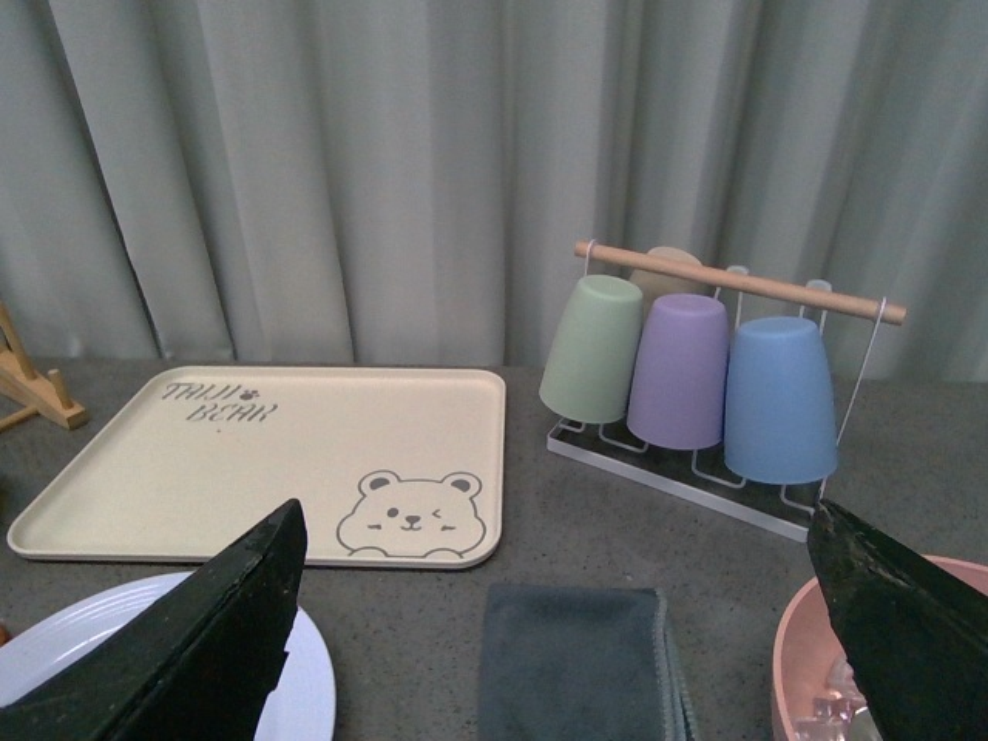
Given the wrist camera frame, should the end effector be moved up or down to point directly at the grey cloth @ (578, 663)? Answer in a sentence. Per the wrist feed, pointing the jaws at the grey cloth needs a move down.
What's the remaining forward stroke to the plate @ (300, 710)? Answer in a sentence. The fingertips would draw even with the plate @ (300, 710) after a forward move of 12.5 cm.
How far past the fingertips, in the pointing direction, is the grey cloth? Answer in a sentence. To be level with the grey cloth, the gripper must still advance 16.4 cm.
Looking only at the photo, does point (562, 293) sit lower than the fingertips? No.
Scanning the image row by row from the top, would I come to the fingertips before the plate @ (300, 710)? Yes.
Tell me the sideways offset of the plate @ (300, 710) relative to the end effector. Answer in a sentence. The TCP must translate sideways to align with the plate @ (300, 710), by 11.7 cm to the left.
